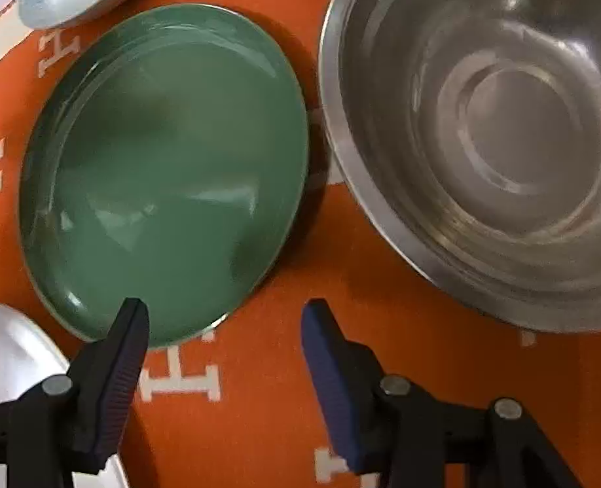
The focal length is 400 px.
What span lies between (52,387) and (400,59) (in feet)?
0.508

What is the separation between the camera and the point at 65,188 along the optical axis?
0.654 ft

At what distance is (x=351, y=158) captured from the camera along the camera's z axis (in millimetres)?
114

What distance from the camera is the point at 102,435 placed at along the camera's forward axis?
0.207 ft

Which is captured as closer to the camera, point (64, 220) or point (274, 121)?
point (274, 121)

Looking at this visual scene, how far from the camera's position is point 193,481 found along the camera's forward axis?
6.32 inches

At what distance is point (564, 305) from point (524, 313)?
1.6 cm

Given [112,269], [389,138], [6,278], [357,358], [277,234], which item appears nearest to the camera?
[357,358]

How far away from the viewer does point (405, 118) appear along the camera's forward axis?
141mm

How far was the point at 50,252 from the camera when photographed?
193 millimetres

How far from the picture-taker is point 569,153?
0.131m

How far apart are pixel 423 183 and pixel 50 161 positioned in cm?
20.6

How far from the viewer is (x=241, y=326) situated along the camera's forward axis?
164 millimetres

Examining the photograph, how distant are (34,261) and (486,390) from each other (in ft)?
0.749

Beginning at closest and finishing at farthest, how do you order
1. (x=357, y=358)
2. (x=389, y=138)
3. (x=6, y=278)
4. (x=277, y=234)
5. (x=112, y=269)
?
(x=357, y=358)
(x=389, y=138)
(x=277, y=234)
(x=112, y=269)
(x=6, y=278)

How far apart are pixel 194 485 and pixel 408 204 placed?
154mm

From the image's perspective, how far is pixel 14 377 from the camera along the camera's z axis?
196 mm

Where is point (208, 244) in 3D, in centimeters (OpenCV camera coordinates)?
(-4.0, 0.0, 17.0)

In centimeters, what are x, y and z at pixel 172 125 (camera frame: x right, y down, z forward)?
(-6.2, -5.8, 18.2)

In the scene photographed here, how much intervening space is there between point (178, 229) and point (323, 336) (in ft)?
0.337

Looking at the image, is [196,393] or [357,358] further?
[196,393]

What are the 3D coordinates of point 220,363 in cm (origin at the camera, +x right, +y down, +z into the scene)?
(-3.3, 5.2, 16.4)

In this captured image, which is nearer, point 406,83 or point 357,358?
point 357,358
